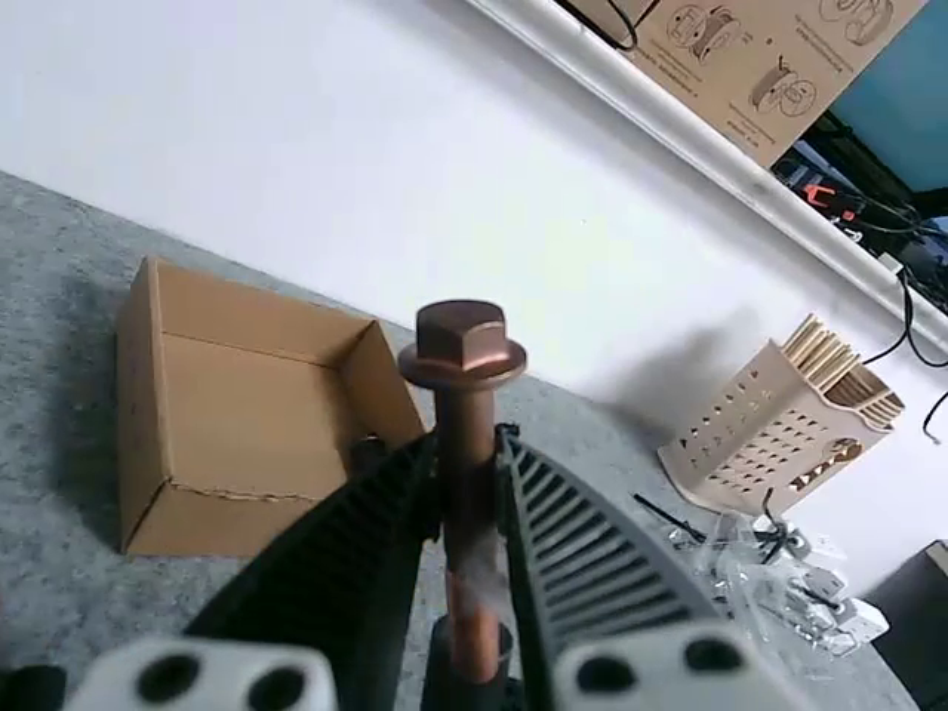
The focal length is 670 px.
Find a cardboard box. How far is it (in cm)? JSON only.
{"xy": [252, 385], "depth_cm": 42.3}
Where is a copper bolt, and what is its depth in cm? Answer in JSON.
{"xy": [462, 356], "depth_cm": 11.0}
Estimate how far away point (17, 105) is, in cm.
39.6
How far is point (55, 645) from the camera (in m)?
0.24
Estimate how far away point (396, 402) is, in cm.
43.0
